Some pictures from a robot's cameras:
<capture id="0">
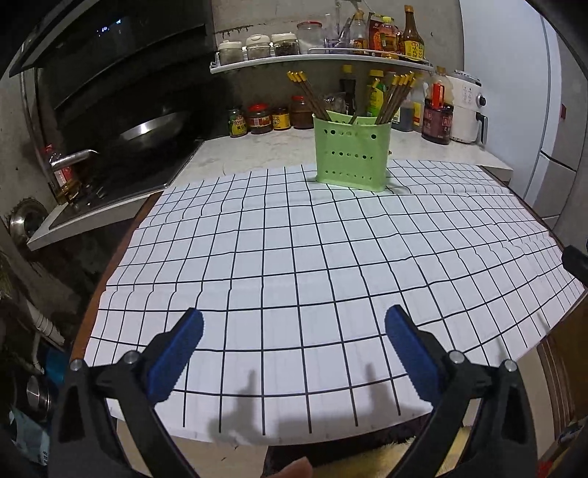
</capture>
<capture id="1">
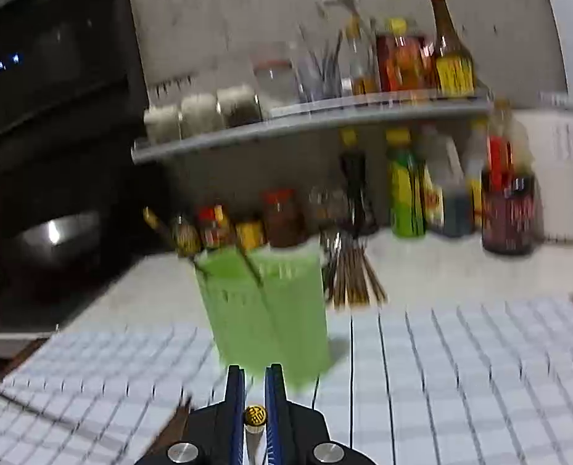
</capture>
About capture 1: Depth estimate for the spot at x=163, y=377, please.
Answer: 17.4 inches
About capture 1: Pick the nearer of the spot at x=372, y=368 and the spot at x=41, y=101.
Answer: The spot at x=372, y=368
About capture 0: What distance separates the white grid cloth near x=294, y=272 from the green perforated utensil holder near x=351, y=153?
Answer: 9.5 inches
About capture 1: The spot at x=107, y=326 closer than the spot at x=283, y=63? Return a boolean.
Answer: True
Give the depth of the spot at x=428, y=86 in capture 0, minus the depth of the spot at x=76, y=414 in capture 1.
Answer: 8.5 inches
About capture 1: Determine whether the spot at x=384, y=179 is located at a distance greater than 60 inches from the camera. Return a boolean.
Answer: False
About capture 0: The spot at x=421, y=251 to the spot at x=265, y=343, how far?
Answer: 9.2 inches
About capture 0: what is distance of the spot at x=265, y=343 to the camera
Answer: 8.3 inches
